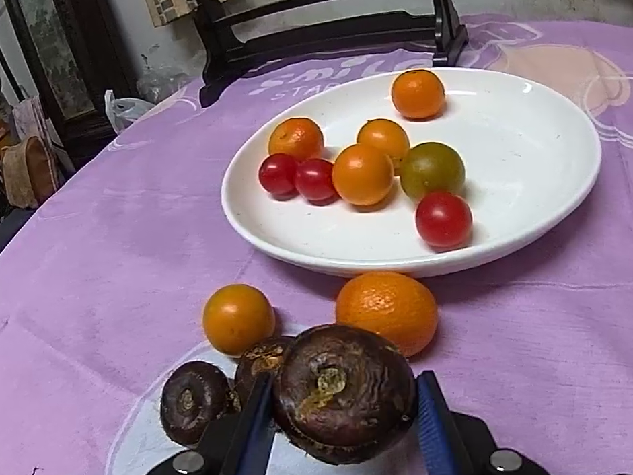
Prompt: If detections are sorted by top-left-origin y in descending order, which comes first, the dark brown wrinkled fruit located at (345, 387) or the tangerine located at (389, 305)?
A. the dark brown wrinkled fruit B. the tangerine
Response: A. the dark brown wrinkled fruit

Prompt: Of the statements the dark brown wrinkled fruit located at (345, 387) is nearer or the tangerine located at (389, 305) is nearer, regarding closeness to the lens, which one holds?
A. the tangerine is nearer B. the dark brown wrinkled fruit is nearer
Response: B. the dark brown wrinkled fruit is nearer

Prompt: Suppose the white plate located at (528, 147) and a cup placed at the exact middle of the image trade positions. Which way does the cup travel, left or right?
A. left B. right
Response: B. right

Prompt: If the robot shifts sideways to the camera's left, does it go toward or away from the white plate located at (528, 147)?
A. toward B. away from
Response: B. away from

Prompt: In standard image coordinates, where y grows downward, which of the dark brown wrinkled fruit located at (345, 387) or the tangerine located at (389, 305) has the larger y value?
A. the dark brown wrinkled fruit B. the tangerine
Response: A. the dark brown wrinkled fruit

